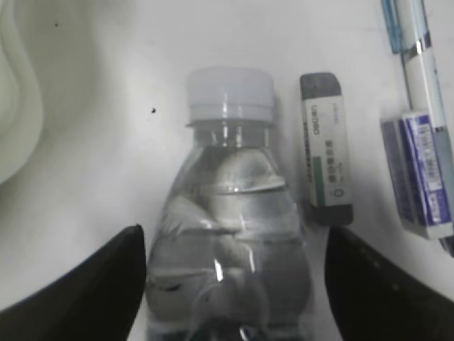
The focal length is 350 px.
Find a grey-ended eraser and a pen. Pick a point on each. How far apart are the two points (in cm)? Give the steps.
Grey-ended eraser: pixel (325, 159), depth ≈ 14.8 cm
Pen: pixel (416, 42), depth ≈ 15.3 cm
Gap in the image plane ≈ 6.5 cm
Depth gap = 15.3 − 14.8 = 0.5 cm
Distance = √(gap in the image plane² + depth gap²) = √(6.5² + 0.5²) = 6.5 cm
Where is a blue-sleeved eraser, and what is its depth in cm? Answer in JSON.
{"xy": [418, 174], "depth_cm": 14.1}
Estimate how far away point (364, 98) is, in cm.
15.7
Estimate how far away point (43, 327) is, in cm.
6.4
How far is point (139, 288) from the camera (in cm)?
11.3
